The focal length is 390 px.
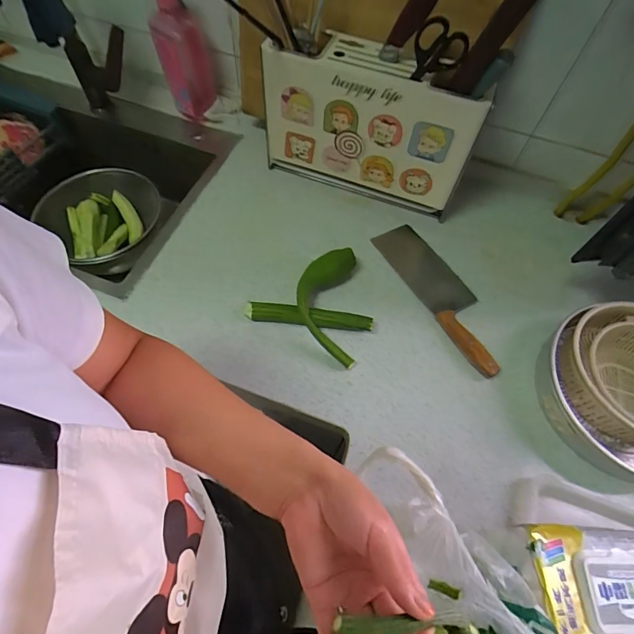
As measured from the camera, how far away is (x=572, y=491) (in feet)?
1.694

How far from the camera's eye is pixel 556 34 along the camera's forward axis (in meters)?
0.574

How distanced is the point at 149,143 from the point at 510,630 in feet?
3.196

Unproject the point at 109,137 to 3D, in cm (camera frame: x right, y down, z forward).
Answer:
(-46.0, -39.7, 86.5)

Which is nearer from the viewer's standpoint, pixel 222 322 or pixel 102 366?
pixel 102 366

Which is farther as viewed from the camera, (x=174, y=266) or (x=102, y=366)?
(x=174, y=266)

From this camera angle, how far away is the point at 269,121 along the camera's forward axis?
2.315ft

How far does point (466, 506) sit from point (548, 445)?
14.9 cm

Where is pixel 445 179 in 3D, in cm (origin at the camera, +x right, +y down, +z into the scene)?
(21.8, -23.4, 66.3)

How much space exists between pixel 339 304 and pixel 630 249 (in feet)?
1.339

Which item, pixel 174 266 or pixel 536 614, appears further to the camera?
pixel 174 266

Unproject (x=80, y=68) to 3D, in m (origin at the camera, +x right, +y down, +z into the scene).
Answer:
(-0.475, -0.499, 0.783)

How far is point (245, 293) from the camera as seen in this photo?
652 millimetres

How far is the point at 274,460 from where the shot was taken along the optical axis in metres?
0.291

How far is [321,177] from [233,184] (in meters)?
0.177

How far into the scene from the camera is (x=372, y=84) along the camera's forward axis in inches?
22.86

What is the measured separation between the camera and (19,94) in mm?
876

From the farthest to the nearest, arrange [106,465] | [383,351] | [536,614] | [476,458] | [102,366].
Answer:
1. [383,351]
2. [476,458]
3. [536,614]
4. [102,366]
5. [106,465]

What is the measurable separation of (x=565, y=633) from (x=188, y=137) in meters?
0.963

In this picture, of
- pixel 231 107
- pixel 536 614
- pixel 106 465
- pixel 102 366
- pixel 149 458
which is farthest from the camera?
pixel 231 107

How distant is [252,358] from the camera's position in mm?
598

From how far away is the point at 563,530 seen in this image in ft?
1.374

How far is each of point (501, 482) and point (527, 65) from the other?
0.635 metres
